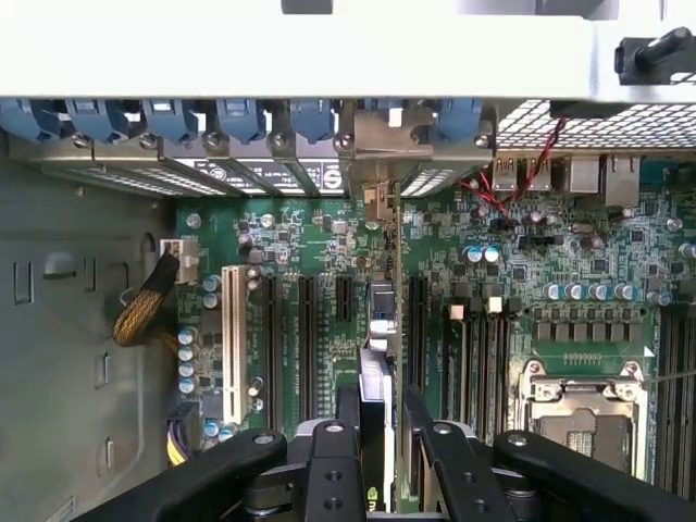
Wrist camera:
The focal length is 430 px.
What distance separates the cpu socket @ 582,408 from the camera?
The cpu socket @ 582,408 appears at a camera distance of 24.0cm.
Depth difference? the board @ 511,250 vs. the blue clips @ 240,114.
The board @ 511,250 is more remote from the camera than the blue clips @ 240,114 by 12.4cm.
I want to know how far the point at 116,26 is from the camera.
Looking through the camera, the point at 116,26 is about 8.7cm away.
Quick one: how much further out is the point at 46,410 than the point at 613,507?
Depth-wise, the point at 46,410 exceeds the point at 613,507 by 6.7cm.
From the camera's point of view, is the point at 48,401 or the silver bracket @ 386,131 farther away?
Depth comparison of the silver bracket @ 386,131 and the point at 48,401: the farther is the point at 48,401.
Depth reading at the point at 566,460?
Seen from the camera, the point at 566,460 lies at a depth of 10.0cm.
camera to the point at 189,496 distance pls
From the lens, the point at 189,496 is about 8.4cm away.
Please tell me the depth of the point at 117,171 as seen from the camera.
In camera coordinates, the point at 117,171 has a depth of 14.5cm.
